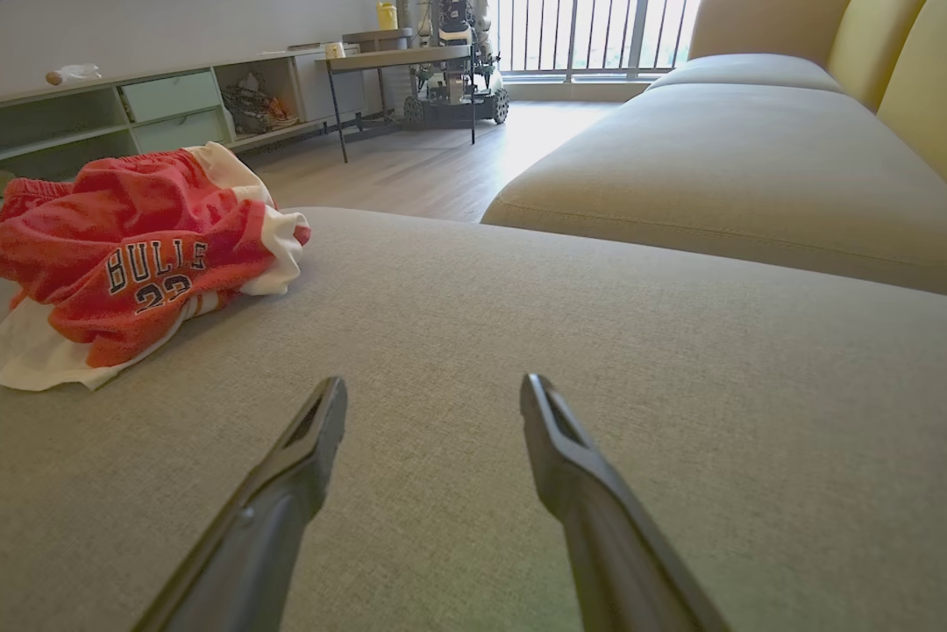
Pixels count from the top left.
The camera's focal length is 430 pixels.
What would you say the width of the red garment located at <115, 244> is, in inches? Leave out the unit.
7.1
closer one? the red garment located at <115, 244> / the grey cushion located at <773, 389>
grey cushion
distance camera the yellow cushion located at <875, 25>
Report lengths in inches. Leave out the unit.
46.7
